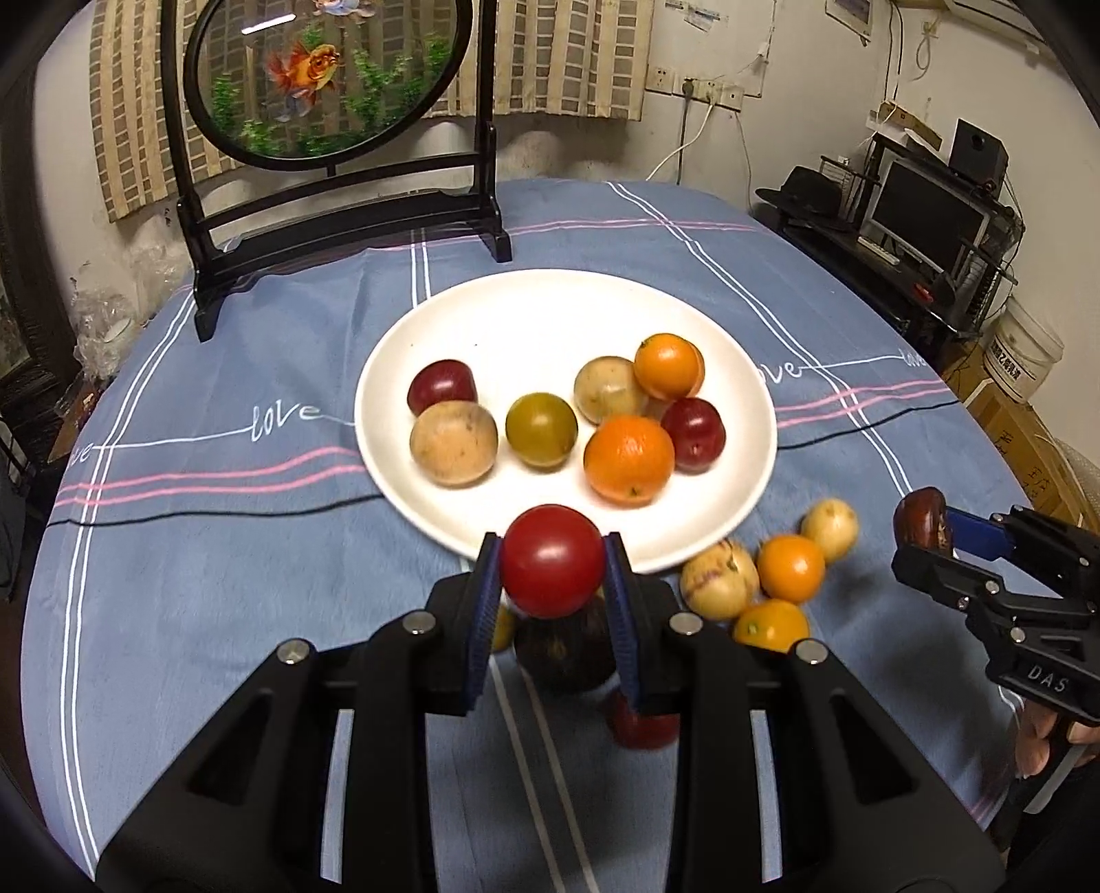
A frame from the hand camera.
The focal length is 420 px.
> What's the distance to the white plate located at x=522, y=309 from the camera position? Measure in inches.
I'd estimate 12.7 in.
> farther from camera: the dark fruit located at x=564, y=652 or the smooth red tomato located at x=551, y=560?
I'd go with the dark fruit.
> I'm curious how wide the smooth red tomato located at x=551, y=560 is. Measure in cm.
I'd say 2.7 cm.
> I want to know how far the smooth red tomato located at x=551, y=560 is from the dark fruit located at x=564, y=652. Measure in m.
0.073 m or so.
